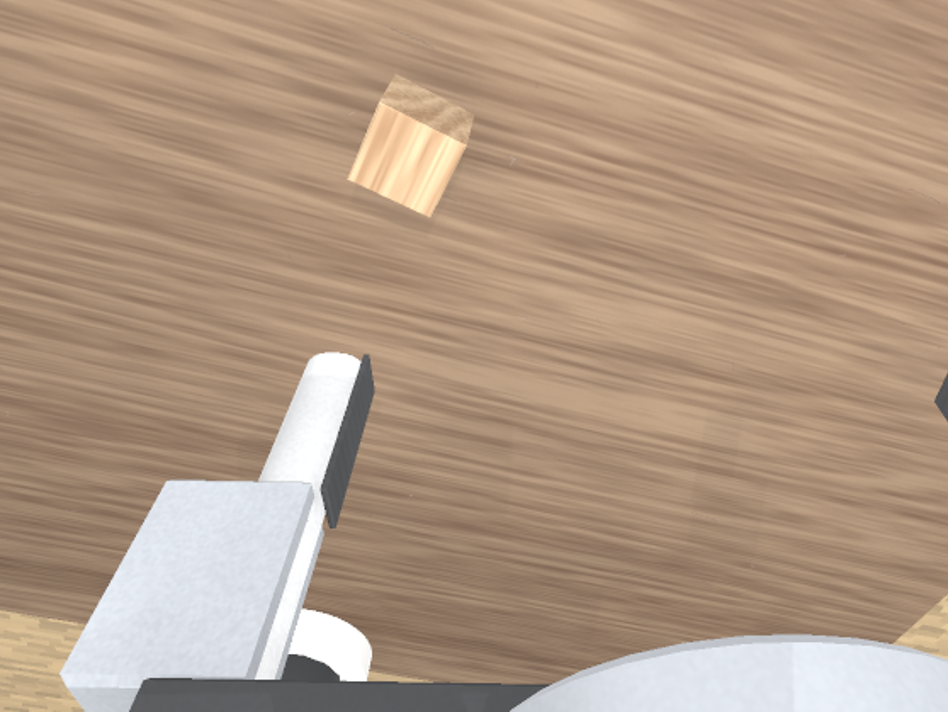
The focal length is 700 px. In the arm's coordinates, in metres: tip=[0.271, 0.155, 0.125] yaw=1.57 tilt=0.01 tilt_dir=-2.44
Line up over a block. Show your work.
Block: pixel (411, 146)
Spot straight below the gripper: (606, 118)
Error right in the image ≈ -0.064 m
Error up in the image ≈ -0.001 m
Image right, in the arm's axes = (cos(yaw), sin(yaw)) = (cos(1.57), sin(1.57)) = (0.001, 1.000)
Image up, in the arm's axes = (-sin(yaw), cos(yaw)) = (-1.000, 0.001)
Move = error right * image right + error up * image up = -0.064 * (0.001, 1.000) + (-0.001) * (-1.000, 0.001) = (0.001, -0.064) m
New position = tip + move = (0.271, 0.155) + (0.001, -0.064) = (0.272, 0.091) m
Length of the move = sqrt(0.001^2 + (-0.064)^2) = 0.064 m
Already lined up (within 0.02 m)? 0.064 >= 0.02, so no
